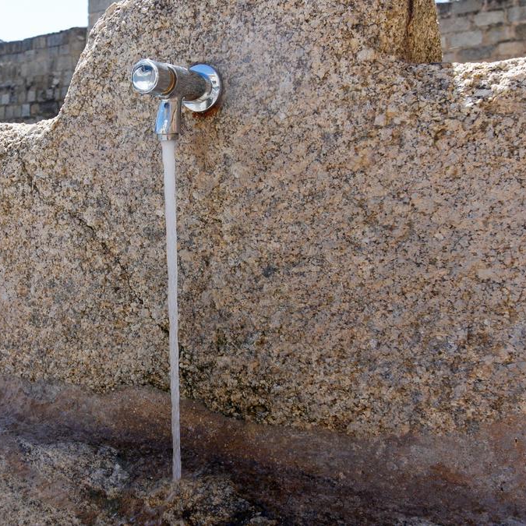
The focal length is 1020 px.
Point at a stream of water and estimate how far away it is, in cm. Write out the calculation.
Location: (174, 298)
Edge pixels: (167, 140), (176, 480)
Span in the image = sqrt((176 - 167)^2 + (480 - 140)^2) = 340 px
Real span ≈ 31.0 cm
Distance = focal length * real span / span in the image = 1020 * 31.0 / 340 = 93.0 cm
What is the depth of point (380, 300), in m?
0.876
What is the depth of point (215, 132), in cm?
94.4
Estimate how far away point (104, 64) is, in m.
1.014
